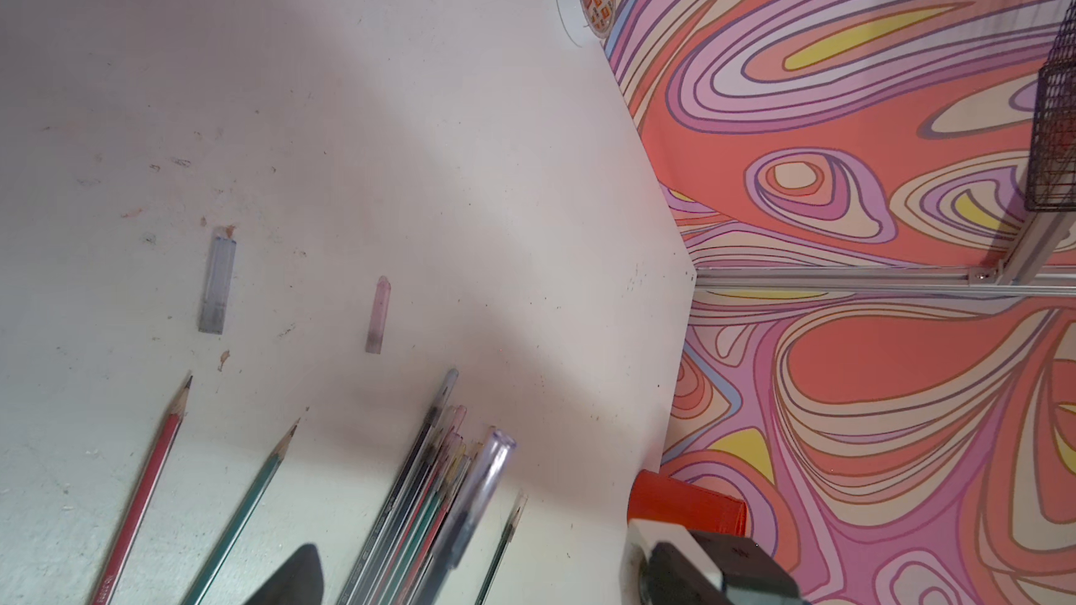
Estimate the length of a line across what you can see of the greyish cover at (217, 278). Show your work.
Physical span ≈ 5.3 cm
Edge pixels: (209, 333), (226, 227)
Apparent span = sqrt((226 - 209)^2 + (333 - 227)^2) = 107 px
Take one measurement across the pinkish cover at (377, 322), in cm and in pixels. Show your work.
Physical span ≈ 5.1 cm
Edge pixels: (372, 353), (385, 277)
Apparent span = sqrt((385 - 372)^2 + (353 - 277)^2) = 77 px
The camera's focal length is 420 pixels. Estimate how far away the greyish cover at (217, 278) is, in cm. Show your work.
Depth = focal length * physical span / apparent span = 420 * 5.3 / 107 = 20.8 cm
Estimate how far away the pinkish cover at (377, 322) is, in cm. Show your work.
Depth = focal length * physical span / apparent span = 420 * 5.1 / 77 = 27.8 cm
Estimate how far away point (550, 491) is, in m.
0.49
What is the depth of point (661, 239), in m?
0.70
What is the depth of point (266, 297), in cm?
23.5
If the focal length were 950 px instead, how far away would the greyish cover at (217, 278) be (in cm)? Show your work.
Depth = focal length * physical span / apparent span = 950 * 5.3 / 107 = 47.1 cm
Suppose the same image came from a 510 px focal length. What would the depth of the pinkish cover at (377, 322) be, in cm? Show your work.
Depth = focal length * physical span / apparent span = 510 * 5.1 / 77 = 33.8 cm
